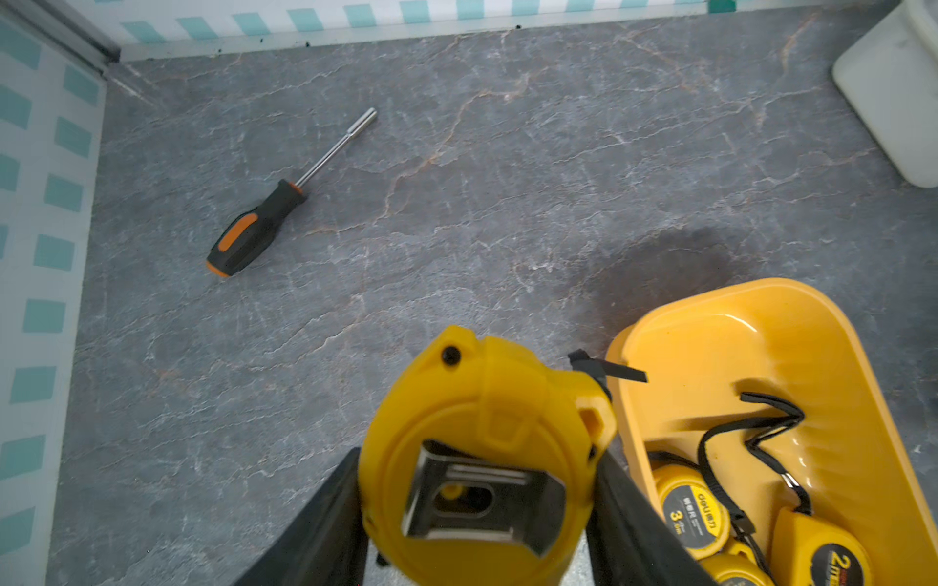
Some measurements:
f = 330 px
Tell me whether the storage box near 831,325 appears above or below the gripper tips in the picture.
above
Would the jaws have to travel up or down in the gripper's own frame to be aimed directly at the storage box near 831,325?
down
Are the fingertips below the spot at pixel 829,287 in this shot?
yes
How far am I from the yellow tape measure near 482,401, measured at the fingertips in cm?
~3.5 cm
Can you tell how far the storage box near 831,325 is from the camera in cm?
~22.5 cm
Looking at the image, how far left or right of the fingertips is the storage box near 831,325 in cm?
24.7 cm right
